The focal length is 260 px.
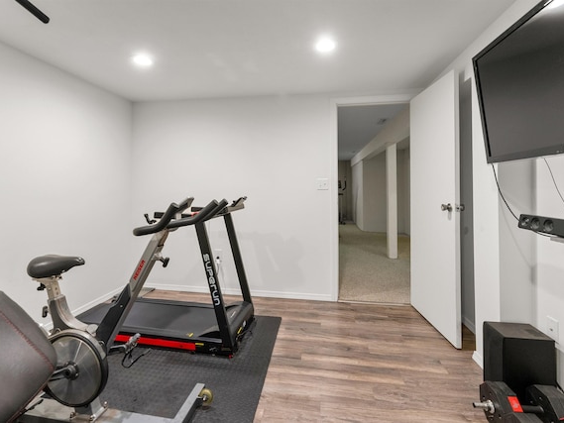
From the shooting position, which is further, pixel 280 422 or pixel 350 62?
pixel 350 62

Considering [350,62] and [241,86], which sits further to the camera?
[241,86]

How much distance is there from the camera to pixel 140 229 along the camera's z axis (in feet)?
5.26

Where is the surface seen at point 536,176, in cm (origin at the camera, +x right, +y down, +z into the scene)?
(141, -19, 144)

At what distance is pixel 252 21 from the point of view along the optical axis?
5.49 feet

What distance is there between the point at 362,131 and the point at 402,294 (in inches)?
132

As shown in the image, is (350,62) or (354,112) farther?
(354,112)

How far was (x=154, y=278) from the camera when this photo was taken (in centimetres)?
324

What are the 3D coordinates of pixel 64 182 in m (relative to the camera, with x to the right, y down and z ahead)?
(-1.98, -0.26, 2.39)

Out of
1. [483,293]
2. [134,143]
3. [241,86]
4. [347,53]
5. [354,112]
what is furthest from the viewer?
[354,112]

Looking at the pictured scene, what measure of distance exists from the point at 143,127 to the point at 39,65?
42.3 inches

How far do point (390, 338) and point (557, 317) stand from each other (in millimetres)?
1059

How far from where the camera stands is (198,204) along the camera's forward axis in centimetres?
310

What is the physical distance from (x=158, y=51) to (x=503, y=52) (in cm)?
221

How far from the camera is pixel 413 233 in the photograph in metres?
2.60

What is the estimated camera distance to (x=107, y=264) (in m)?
2.88

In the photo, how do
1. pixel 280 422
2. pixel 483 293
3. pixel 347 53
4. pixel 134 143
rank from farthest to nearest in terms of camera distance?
pixel 134 143, pixel 347 53, pixel 483 293, pixel 280 422

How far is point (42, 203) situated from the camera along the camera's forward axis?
7.24 ft

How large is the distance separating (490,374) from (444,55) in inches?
87.6

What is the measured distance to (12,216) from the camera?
199 cm

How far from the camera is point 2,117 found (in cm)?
192

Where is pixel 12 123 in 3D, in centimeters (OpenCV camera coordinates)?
(-204, -67, 198)

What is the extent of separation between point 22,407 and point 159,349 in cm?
132
